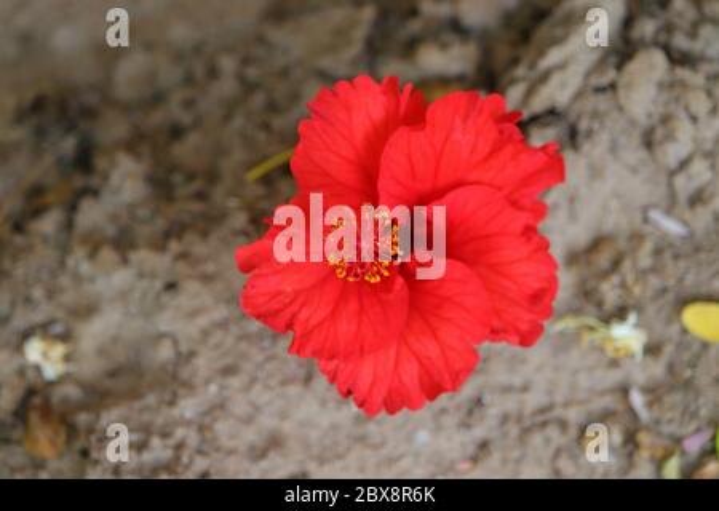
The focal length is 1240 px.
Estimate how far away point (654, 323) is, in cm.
45.8
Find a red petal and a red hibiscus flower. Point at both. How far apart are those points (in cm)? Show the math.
Red petal: at (465, 155), depth ≈ 37.2 cm
Red hibiscus flower: at (390, 301), depth ≈ 36.5 cm
Gap in the image plane ≈ 4.9 cm
Depth gap = 37.2 - 36.5 = 0.7 cm
Total distance = √(gap in the image plane² + depth gap²) = √(4.9² + 0.7²) = 4.9 cm
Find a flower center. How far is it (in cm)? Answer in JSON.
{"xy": [373, 246], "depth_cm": 36.8}
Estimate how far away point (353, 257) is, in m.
0.37
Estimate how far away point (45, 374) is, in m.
0.48
